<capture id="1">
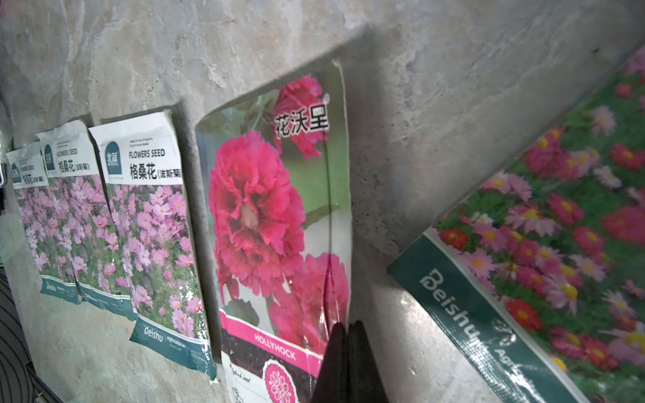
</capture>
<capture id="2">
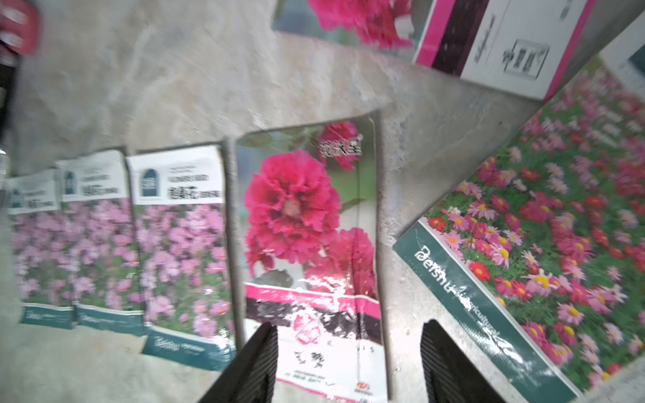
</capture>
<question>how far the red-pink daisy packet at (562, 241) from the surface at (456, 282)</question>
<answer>5.5 centimeters</answer>
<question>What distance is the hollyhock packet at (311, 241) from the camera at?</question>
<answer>17.5 centimeters</answer>
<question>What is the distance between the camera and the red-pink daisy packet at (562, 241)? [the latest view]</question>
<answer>12.0 centimeters</answer>
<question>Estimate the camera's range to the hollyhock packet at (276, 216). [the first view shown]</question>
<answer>12.3 centimeters</answer>
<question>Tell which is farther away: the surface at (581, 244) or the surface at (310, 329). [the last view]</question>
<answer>the surface at (310, 329)</answer>
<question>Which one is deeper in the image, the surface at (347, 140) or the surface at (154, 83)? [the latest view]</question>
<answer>the surface at (154, 83)</answer>
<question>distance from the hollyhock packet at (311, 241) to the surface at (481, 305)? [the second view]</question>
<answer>10.7 centimeters</answer>
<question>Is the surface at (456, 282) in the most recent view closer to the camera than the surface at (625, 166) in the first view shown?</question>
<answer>no</answer>
